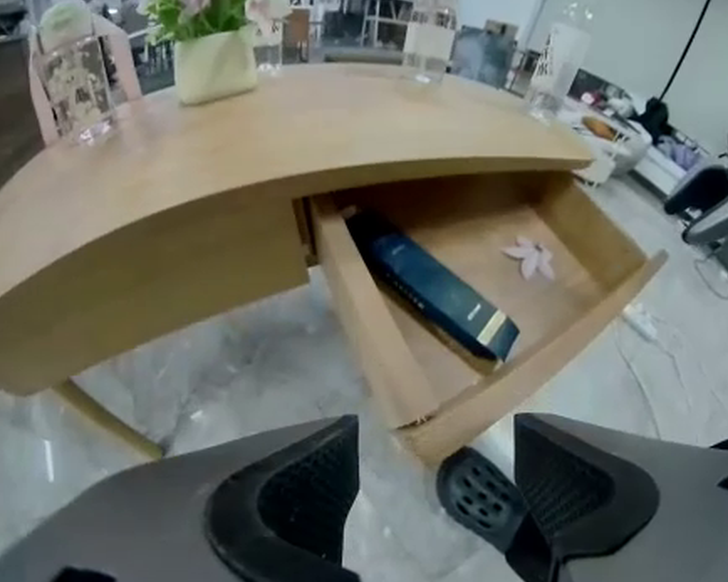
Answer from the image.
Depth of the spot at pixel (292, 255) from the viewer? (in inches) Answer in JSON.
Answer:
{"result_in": 8.5}
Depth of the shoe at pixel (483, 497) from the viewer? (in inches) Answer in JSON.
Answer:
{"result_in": 12.0}
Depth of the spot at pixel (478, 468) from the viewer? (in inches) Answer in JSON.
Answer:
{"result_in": 13.3}
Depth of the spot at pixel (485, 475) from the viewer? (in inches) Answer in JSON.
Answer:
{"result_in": 12.9}
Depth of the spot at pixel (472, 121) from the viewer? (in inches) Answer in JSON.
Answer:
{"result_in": 8.9}
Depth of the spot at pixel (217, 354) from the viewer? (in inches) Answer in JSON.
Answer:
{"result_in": 21.5}
